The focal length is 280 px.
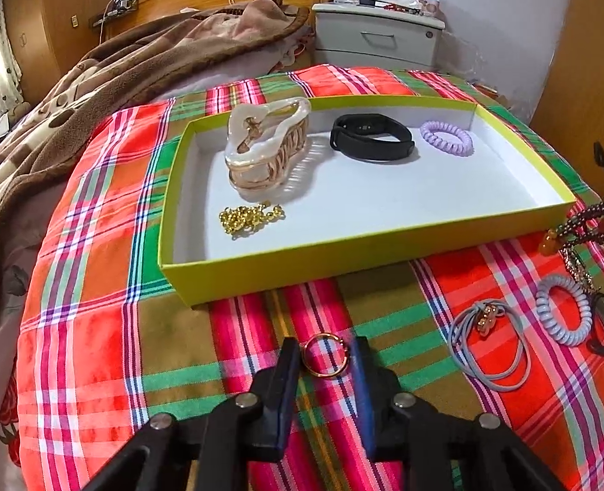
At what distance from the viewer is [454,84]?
13.71 inches

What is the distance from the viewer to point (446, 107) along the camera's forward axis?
0.758 feet

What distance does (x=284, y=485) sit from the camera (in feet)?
0.28

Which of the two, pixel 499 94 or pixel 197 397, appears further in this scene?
pixel 499 94

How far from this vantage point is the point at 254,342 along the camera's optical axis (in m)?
0.13

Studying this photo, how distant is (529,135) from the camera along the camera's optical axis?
0.26 metres

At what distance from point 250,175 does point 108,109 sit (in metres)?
0.41

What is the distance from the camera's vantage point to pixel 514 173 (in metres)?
0.20

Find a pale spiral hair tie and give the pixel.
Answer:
(564, 309)

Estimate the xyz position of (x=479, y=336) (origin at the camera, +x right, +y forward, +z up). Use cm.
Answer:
(9.2, 12.1, -4.6)

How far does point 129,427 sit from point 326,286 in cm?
12.5

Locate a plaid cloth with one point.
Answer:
[110,251]

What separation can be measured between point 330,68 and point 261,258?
0.33 meters

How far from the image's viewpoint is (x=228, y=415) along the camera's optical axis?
0.07 m

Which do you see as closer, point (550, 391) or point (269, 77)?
point (550, 391)

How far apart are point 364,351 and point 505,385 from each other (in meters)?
0.08

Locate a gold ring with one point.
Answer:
(325,360)

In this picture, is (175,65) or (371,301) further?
(175,65)

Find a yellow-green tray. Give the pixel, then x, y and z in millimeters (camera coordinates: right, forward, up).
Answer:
[373, 251], at (34, 130, -2)

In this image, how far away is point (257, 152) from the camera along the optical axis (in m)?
0.16

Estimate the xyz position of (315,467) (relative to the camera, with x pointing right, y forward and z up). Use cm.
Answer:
(0.4, 9.1, -9.1)
